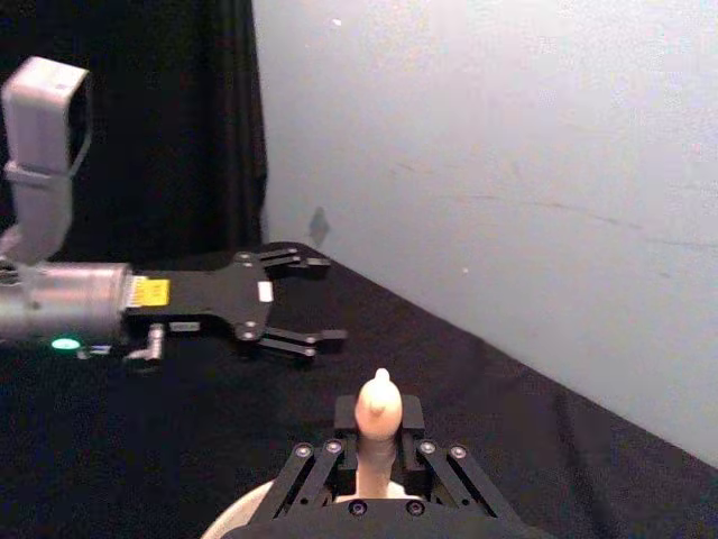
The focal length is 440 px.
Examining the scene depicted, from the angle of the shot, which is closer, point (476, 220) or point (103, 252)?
point (476, 220)

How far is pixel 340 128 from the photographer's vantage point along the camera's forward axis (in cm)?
68.9

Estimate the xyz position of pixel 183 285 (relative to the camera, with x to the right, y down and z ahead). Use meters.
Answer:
(-0.121, 0.011, 0.309)

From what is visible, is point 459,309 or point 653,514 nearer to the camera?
point 653,514

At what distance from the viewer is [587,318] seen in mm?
428

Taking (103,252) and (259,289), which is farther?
(103,252)

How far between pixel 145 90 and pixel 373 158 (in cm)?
45.0

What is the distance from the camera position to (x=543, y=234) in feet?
1.470

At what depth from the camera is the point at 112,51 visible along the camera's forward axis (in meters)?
0.730

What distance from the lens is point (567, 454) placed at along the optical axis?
1.184 feet

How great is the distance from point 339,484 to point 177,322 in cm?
20.3

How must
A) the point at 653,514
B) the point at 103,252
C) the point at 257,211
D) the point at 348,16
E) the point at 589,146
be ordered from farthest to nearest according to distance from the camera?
1. the point at 257,211
2. the point at 103,252
3. the point at 348,16
4. the point at 589,146
5. the point at 653,514

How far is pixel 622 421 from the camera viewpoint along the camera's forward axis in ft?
1.299

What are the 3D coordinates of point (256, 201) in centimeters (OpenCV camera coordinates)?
(-21.3, -14.5, 93.9)

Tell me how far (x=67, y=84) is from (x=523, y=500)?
37.8cm

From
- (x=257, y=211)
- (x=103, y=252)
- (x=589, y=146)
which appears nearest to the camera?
(x=589, y=146)

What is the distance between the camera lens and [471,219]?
0.519 m

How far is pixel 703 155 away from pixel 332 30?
51.6 centimetres

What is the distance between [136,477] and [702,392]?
458 mm

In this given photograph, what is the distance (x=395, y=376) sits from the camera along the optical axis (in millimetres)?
456

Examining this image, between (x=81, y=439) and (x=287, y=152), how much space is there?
1.966 feet

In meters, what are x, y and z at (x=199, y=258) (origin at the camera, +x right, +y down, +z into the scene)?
(-0.265, -0.019, 0.743)

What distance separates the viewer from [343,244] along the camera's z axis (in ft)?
2.442
